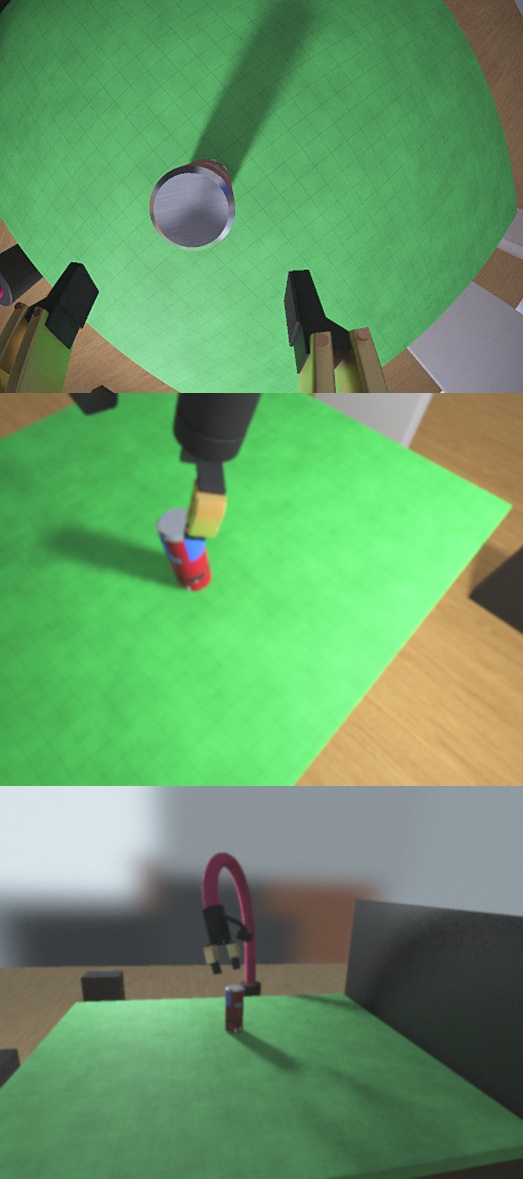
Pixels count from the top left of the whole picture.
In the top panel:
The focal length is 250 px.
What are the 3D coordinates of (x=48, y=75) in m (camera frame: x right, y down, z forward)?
(-0.276, -0.165, 0.208)

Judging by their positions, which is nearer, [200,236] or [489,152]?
[200,236]

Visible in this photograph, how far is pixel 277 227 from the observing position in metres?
0.290

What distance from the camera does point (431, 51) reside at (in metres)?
0.277

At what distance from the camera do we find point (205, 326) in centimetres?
30.3

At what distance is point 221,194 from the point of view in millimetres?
139

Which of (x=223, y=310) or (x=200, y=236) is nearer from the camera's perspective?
(x=200, y=236)

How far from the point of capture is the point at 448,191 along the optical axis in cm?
32.4

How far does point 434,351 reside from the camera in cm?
76.4

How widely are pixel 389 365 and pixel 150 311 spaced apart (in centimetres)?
239.4

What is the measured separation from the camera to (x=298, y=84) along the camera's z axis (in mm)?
262

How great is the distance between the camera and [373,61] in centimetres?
26.9

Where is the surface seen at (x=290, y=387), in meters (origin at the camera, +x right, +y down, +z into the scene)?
(0.059, 0.351, 0.355)

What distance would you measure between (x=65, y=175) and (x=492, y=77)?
277.3 cm

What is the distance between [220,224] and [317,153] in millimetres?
179

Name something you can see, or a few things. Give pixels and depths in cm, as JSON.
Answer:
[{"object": "can", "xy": [193, 205], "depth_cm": 13.7}]

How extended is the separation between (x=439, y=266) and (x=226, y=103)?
0.436m
